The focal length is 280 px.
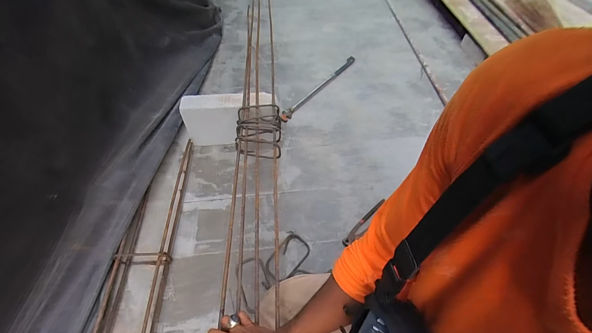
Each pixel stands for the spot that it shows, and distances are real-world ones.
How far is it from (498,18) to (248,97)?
4.808 feet

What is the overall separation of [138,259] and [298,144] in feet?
2.192

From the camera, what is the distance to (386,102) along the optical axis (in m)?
1.298

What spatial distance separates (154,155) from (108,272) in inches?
15.43

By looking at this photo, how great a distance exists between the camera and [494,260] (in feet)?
0.805

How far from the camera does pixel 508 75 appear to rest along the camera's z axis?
231 millimetres

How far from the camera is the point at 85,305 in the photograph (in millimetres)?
740

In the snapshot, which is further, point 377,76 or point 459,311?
point 377,76

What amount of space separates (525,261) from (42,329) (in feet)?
3.227

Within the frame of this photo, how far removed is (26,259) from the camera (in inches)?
27.86

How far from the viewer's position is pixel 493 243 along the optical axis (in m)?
0.244

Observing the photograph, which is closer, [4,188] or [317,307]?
[317,307]

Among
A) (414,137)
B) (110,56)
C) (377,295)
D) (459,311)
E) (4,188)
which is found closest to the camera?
(459,311)

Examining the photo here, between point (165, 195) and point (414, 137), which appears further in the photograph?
point (414, 137)

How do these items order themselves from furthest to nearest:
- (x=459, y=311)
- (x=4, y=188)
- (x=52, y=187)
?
(x=52, y=187), (x=4, y=188), (x=459, y=311)

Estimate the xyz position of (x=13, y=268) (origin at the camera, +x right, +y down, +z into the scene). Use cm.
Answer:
(-68.0, 24.5, 68.3)

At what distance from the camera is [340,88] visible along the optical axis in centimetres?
133.7

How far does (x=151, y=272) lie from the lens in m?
0.837

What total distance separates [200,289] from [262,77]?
948 millimetres

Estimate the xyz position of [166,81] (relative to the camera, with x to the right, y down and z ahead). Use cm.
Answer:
(-54.8, -35.8, 120.3)

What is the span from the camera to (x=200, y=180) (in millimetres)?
1030

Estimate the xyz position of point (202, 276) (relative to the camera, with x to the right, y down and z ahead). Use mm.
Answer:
(-277, 324, 840)

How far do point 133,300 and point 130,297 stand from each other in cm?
1.5
